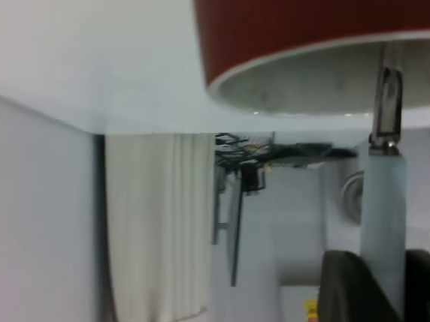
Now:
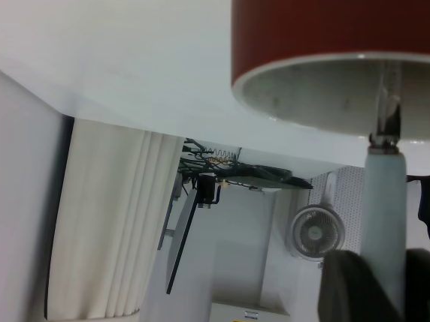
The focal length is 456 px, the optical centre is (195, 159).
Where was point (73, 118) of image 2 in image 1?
[103, 136]
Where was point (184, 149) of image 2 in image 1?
[218, 143]
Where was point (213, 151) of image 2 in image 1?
[248, 139]
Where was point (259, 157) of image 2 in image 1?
[295, 135]
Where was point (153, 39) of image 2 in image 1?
[154, 46]
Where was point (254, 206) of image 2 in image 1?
[302, 183]
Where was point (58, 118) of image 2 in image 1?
[89, 138]
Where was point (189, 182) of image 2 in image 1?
[232, 172]
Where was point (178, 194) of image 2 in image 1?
[223, 187]
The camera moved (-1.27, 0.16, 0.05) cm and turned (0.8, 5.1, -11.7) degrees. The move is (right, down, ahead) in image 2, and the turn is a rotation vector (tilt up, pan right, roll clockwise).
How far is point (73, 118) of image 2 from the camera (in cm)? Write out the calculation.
In image 1: (103, 136)
Lens distortion: small
With the camera's turn undone = (103, 136) rotated by (-0.8, -5.1, 11.7) degrees = (66, 119)
Disparity in x = 66 - 73 = -7 px, too small to triangulate
Depth ≈ 85.2 cm
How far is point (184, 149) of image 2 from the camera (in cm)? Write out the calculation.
In image 1: (218, 143)
Lens distortion: small
With the camera's turn undone = (218, 143) rotated by (-0.8, -5.1, 11.7) degrees = (180, 150)
Disparity in x = 180 - 184 = -4 px, too small to triangulate
Depth ≈ 167.4 cm
